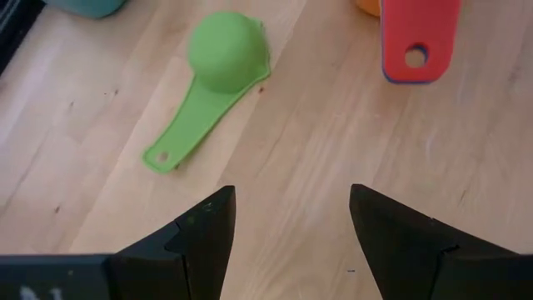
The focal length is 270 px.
**Question:** If a robot asked for the item further right, in the camera's view, chose wrongly, which did it take, the red handle or the green cup?
**Answer:** the green cup

**Question:** Does the red handle fail to be nearer the camera than the green cup?
**Answer:** no

**Question:** Would pushing the red handle to the right, as seen from the camera, move it toward the green cup?
**Answer:** no

**Question:** If the only one of the red handle and the green cup left unmoved is the one nearest the lens, is the red handle left unmoved?
**Answer:** yes

